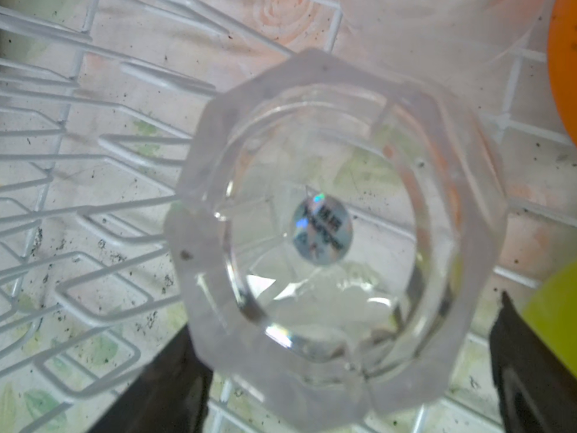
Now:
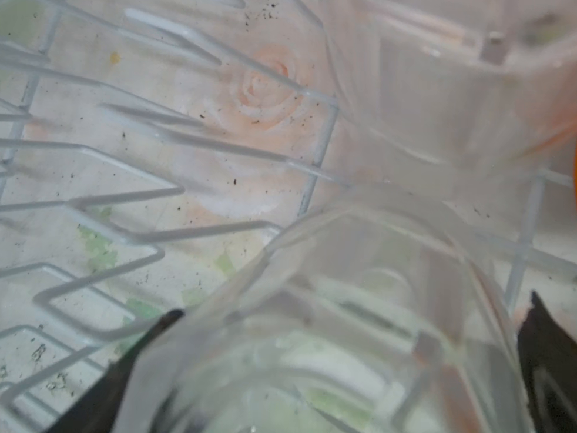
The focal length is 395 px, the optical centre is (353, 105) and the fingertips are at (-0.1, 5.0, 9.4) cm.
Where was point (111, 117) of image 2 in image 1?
[155, 42]
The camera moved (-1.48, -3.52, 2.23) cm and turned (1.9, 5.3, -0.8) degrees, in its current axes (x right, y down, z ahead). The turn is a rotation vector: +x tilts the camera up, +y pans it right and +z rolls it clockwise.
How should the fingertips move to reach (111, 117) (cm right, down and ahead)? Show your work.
Match in image 1: (155, 42)
Lens distortion: small, but non-square pixels can throw off triangulation
Depth by eye ≈ 20.3 cm
Right of the camera = (x - centre x) × depth / focal length = (111 - 353) × 20.3 / 395 = -12.4 cm
Down from the camera = (y - centre y) × depth / focal length = (117 - 105) × 20.3 / 395 = 0.6 cm
Offset = (right, down, depth) - fingertips = (-12.4, 0.6, 20.3) - (-0.1, 5.0, 9.4) = (-12.3, -4.4, 10.9) cm
Would closing now pinch that exact spot? no
